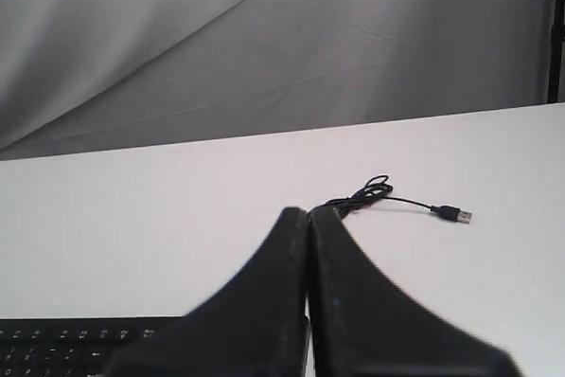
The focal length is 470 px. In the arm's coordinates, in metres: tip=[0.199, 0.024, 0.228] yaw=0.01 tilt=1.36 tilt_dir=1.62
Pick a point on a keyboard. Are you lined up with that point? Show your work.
Keyboard: at (41, 350)
Where the gripper would land if lowered straight down: below the image
Offset right in the image ≈ -0.263 m
Offset up in the image ≈ 0.156 m
Image right, in the arm's axes = (cos(yaw), sin(yaw)) = (cos(0.01), sin(0.01)) = (1.000, 0.010)
Image up, in the arm's axes = (-sin(yaw), cos(yaw)) = (-0.010, 1.000)
Move = offset right · image right + offset up · image up = -0.263 · (1.000, 0.010) + 0.156 · (-0.010, 1.000) = (-0.265, 0.153) m
New position = tip + move = (0.199, 0.024) + (-0.265, 0.153) = (-0.066, 0.177) m
Length of the move = √((-0.265)² + 0.153²) = 0.306 m
Lined up (within 0.02 m)? 0.306 ≥ 0.02, so no
